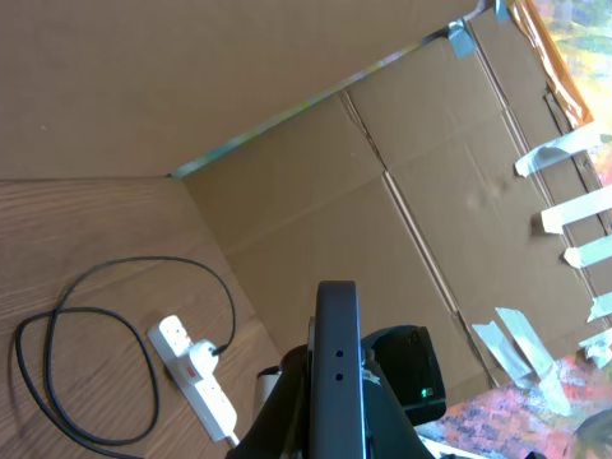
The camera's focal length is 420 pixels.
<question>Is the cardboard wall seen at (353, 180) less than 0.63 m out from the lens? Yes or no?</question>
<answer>No</answer>
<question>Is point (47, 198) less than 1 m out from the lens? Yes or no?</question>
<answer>Yes</answer>
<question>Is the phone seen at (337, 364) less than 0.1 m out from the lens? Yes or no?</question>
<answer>Yes</answer>
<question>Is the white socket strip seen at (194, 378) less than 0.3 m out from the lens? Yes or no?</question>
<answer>No</answer>
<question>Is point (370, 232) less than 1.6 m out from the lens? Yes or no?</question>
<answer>Yes</answer>
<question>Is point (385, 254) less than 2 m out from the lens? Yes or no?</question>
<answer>Yes</answer>
